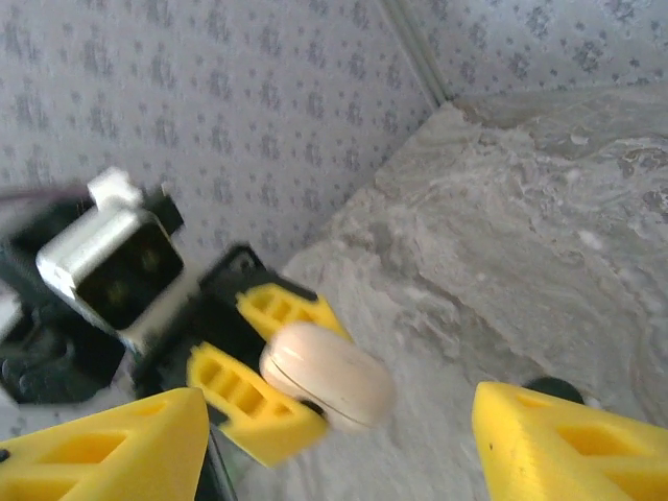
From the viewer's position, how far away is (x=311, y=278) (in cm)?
66.4

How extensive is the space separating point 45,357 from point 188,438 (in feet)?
0.576

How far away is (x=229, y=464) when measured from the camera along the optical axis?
0.490 meters

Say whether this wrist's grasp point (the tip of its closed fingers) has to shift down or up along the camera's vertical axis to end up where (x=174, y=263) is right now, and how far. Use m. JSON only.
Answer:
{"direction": "up", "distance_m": 0.029}

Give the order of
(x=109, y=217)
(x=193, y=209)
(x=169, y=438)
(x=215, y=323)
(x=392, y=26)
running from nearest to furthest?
(x=169, y=438) → (x=109, y=217) → (x=215, y=323) → (x=193, y=209) → (x=392, y=26)

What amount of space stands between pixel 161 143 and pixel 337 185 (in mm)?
329

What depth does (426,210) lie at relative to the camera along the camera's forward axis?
24.00 inches

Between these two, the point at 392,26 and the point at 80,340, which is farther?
the point at 392,26

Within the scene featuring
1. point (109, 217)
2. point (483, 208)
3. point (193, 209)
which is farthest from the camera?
point (193, 209)

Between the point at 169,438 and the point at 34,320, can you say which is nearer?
the point at 169,438

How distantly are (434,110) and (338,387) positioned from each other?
80.9 cm

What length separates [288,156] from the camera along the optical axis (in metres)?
0.750

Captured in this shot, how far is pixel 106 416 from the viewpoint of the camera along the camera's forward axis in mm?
76

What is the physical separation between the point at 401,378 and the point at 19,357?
33.4 centimetres

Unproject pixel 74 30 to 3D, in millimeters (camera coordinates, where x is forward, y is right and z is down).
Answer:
(554, -359, -301)

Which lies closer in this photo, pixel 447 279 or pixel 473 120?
pixel 447 279

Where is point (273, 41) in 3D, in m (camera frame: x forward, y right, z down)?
(0.679, -0.104, -0.350)

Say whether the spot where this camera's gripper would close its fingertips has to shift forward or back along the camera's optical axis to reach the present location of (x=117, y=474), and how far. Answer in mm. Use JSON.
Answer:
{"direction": "back", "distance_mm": 34}

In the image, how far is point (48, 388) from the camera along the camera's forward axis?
214 millimetres

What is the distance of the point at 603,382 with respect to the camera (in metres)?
0.320

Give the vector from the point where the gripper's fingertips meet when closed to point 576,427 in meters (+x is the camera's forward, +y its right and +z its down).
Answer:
(-0.023, 0.041, -0.005)

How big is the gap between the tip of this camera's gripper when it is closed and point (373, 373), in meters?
0.062

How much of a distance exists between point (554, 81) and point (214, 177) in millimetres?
567

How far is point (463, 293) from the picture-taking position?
0.462m

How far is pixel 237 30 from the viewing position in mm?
648

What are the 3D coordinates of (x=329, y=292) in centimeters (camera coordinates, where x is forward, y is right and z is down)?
(60.9, -1.0, 6.4)

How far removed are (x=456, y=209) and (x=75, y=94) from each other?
1.851 ft
